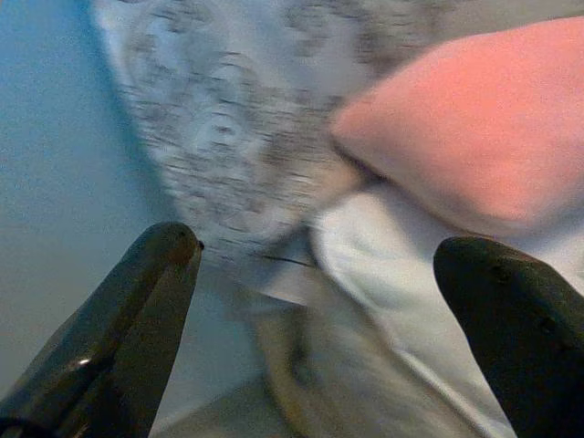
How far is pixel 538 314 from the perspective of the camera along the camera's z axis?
66mm

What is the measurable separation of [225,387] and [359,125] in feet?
2.155

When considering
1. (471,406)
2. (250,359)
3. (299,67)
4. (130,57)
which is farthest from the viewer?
(250,359)

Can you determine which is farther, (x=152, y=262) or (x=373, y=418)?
(x=373, y=418)

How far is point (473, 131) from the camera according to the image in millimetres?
300

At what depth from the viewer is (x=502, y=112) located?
30.6 centimetres

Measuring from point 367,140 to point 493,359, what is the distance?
320 millimetres

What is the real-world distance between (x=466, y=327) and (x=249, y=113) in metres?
0.357

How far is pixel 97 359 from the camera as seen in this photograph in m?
0.056

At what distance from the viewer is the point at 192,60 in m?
0.378

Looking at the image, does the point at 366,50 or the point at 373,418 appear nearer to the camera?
the point at 373,418

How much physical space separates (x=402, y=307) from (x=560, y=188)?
157 millimetres

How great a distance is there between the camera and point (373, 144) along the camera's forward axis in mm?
368

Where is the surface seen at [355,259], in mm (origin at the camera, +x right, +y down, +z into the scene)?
(66, 44, 382)

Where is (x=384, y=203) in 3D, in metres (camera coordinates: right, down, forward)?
(0.104, -0.014, 0.412)

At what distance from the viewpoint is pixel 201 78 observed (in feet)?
1.254

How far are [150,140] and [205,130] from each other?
0.186 ft

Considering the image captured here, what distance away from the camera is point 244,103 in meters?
0.403

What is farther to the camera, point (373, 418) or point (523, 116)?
point (373, 418)

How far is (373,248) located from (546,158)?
0.549 feet

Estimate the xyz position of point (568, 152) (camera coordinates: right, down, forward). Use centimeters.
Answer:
(21.8, -5.0, 28.9)

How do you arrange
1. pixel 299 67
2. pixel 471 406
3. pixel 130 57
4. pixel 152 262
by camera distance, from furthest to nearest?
pixel 299 67 > pixel 130 57 > pixel 471 406 > pixel 152 262

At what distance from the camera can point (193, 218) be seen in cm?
39.0
